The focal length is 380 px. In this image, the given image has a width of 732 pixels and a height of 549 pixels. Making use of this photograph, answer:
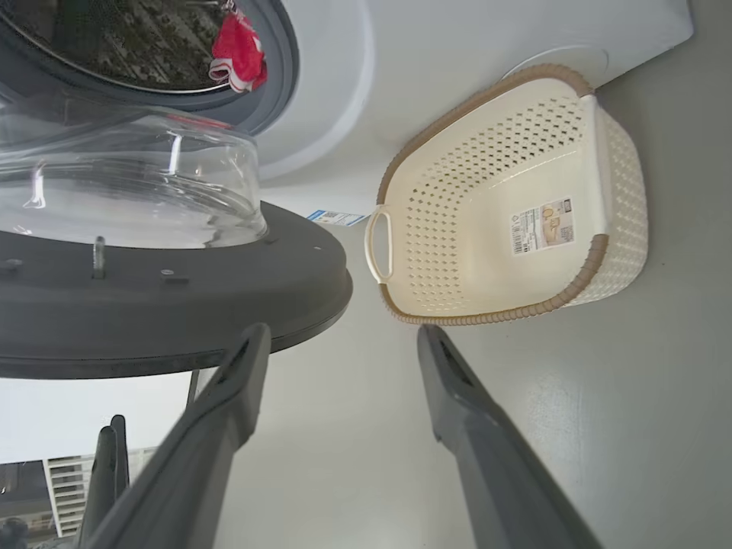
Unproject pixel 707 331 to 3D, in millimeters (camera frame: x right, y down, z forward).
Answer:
(317, 53, 364)

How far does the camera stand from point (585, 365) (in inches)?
17.71

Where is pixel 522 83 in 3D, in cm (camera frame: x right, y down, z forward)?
(15.1, -18.6, 39.2)

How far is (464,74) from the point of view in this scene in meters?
0.404

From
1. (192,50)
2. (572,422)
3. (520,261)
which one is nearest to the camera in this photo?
(572,422)

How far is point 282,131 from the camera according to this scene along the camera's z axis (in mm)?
507

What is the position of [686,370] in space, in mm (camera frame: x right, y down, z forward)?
(307, 93, 372)

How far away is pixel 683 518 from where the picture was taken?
1.160 ft

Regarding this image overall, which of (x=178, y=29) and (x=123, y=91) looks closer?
(x=123, y=91)

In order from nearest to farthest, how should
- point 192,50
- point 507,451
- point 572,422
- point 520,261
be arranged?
point 507,451 < point 572,422 < point 520,261 < point 192,50

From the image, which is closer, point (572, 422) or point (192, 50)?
point (572, 422)

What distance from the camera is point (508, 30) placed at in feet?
1.162

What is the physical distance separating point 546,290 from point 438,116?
0.254 m

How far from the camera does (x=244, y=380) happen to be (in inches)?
3.27

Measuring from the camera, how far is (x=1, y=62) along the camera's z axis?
14.47 inches

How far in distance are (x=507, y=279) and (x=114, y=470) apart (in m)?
0.502

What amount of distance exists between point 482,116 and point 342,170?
0.701 feet

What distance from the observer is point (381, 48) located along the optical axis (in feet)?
1.176

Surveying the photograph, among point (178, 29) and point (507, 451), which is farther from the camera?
point (178, 29)

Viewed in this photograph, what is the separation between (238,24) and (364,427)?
729 millimetres

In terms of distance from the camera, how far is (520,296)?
0.521 meters

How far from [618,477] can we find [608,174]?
1.053ft

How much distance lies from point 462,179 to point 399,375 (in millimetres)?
369
